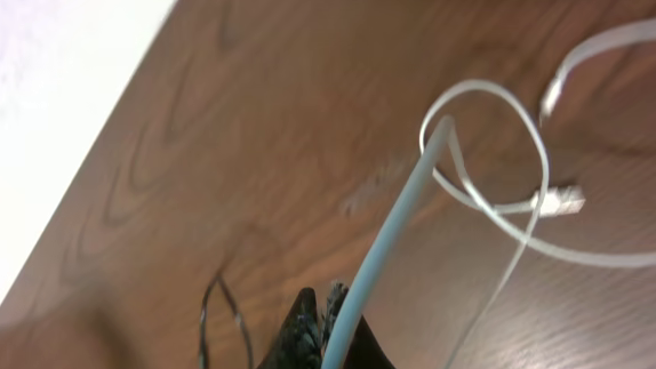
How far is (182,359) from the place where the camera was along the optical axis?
1.543 feet

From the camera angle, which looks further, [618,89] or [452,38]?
[452,38]

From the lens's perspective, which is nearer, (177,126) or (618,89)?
(618,89)

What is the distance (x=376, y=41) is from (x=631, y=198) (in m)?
0.198

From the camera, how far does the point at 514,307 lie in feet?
0.854

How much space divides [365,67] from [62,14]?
0.999 ft

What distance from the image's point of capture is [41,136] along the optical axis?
1.527 feet

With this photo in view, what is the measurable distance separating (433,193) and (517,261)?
72 millimetres

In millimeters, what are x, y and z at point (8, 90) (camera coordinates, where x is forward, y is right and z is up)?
(388, -348, 102)

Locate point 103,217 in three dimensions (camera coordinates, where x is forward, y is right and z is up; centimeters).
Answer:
(53.5, -33.4, -4.9)

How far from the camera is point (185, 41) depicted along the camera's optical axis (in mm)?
407

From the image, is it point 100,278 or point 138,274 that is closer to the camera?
point 138,274

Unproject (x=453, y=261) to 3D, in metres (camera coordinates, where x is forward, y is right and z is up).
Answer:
(0.280, 0.093, -0.057)

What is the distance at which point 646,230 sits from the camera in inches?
8.67

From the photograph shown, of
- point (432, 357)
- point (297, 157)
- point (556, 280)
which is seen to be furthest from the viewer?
point (297, 157)

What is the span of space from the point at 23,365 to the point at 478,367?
0.968m

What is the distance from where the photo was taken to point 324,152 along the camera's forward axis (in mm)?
329

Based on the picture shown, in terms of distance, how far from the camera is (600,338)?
0.776 ft

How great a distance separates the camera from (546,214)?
0.245 metres

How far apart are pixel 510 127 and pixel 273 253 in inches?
9.38

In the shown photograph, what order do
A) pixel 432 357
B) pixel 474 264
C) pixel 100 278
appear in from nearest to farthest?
pixel 474 264 → pixel 432 357 → pixel 100 278

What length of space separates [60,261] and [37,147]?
0.254 meters

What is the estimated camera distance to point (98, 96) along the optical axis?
46.4 centimetres
